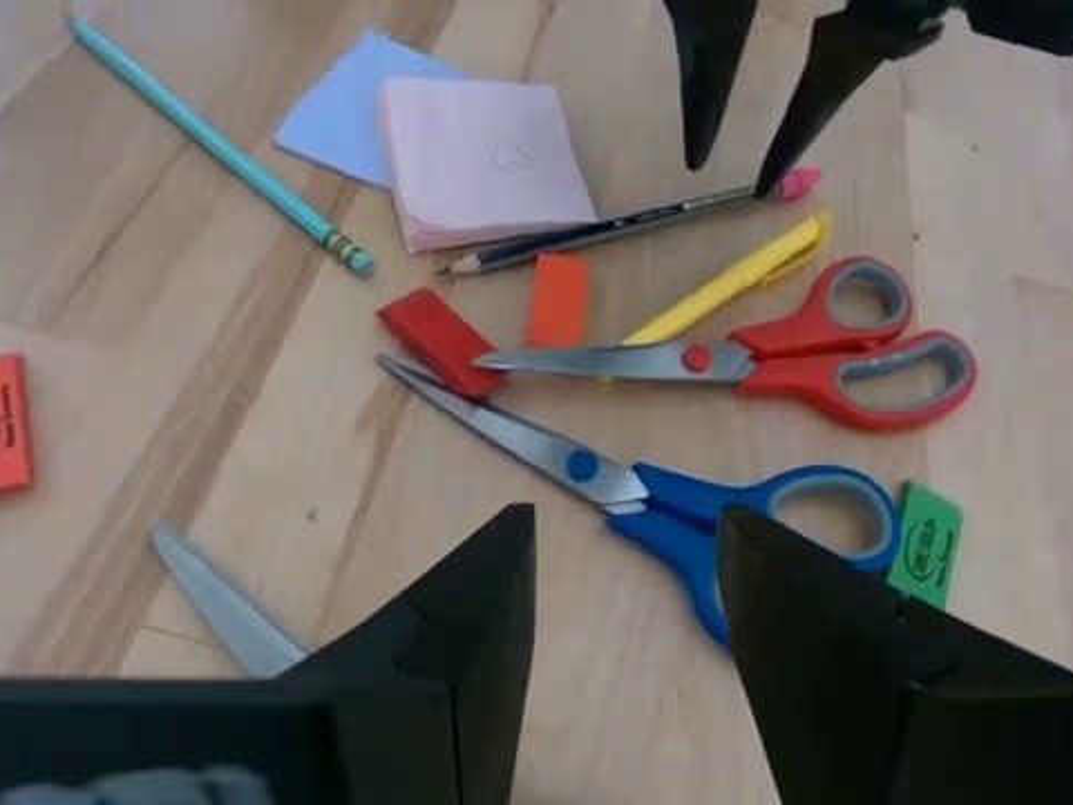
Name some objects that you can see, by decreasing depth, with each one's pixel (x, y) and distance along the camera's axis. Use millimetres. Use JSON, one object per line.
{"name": "black pencil", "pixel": [794, 186], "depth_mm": 320}
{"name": "blue sticky note pad", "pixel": [336, 124], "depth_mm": 300}
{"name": "yellow pen", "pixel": [790, 251], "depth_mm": 295}
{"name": "pink sticky note pad", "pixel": [475, 162], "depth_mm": 286}
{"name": "red plastic object", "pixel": [812, 329], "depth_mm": 274}
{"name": "red scissors", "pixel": [808, 354], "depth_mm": 272}
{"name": "teal pencil", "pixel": [278, 193], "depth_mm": 271}
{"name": "orange eraser", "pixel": [559, 289], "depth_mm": 270}
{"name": "red eraser", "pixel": [419, 320], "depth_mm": 251}
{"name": "green eraser", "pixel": [924, 564], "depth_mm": 236}
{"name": "blue scissors", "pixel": [673, 517], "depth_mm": 233}

